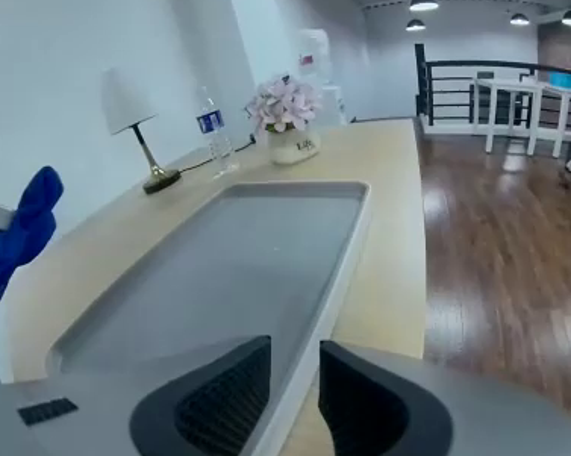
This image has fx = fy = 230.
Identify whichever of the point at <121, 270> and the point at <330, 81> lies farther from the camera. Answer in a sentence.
Of the two, the point at <121, 270> and the point at <330, 81>, the farther is the point at <330, 81>.
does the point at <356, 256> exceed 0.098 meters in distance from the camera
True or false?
true
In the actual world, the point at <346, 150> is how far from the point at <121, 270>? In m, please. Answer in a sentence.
The segment joining the point at <346, 150> and the point at <121, 270> has a length of 0.524 meters.
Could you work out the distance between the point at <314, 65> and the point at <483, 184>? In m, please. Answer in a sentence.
The 3D distance between the point at <314, 65> and the point at <483, 184> comes to 1.673 meters.
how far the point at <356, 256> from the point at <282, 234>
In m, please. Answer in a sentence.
The vector from the point at <356, 256> to the point at <282, 234> has a length of 0.099 meters.
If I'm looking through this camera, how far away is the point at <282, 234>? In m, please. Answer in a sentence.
Measured from the camera, the point at <282, 234> is 0.279 meters away.
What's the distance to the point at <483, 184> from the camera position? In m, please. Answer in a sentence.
Relative to the camera, the point at <483, 184> sits at a depth of 1.491 meters.
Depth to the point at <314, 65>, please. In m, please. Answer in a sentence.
The depth at the point at <314, 65> is 1.518 meters.
